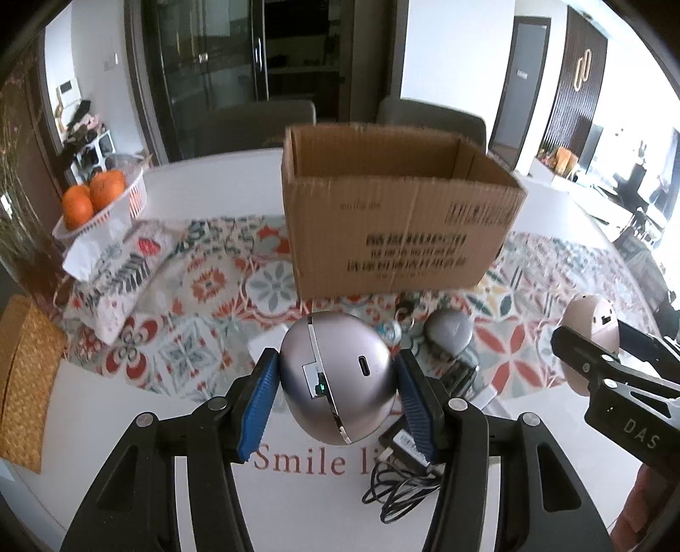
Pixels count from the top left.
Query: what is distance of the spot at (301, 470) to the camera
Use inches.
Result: 7.4 inches
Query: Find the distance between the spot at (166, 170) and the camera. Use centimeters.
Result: 54.9 centimeters
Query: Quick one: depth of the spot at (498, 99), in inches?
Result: 39.1 inches
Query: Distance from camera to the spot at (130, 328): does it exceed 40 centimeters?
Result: no
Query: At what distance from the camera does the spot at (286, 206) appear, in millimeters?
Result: 195 millimeters
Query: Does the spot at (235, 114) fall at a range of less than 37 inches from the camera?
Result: yes
